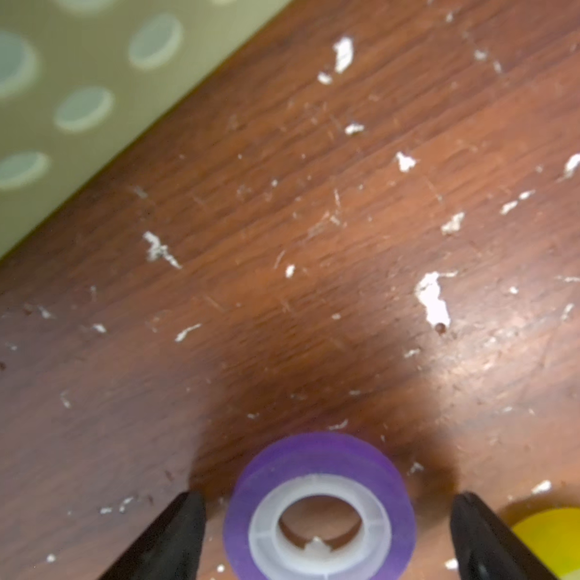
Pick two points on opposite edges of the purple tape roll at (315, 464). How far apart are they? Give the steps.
True size ≈ 4.7 cm
Opposite edges: (228, 506), (411, 506)
Apparent size = 411 - 228 = 183 px
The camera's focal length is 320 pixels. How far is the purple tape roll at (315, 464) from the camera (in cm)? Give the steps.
Depth = focal length · true size / apparent size = 320 · 4.7 / 183 = 8.2 cm
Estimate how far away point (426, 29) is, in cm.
6.9
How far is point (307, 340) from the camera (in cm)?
8.4
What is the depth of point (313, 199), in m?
0.076
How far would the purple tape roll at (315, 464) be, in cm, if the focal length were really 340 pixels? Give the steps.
Depth = focal length · true size / apparent size = 340 · 4.7 / 183 = 8.7 cm
